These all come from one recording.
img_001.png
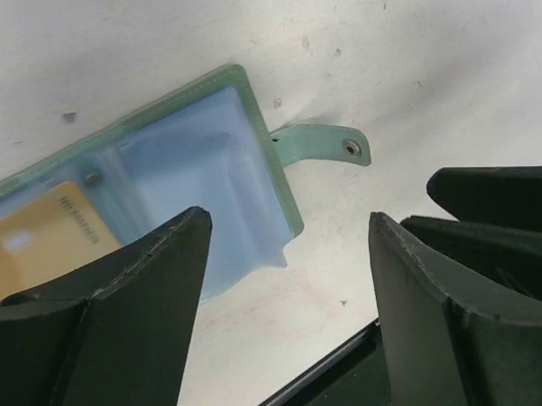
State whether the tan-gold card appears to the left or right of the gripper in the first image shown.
left
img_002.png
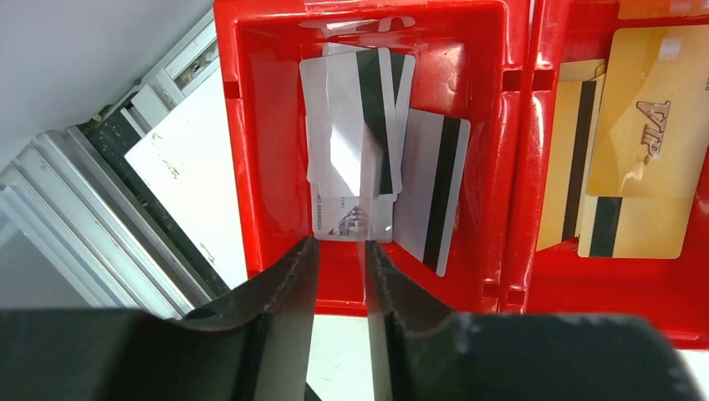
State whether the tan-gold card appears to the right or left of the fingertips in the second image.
right
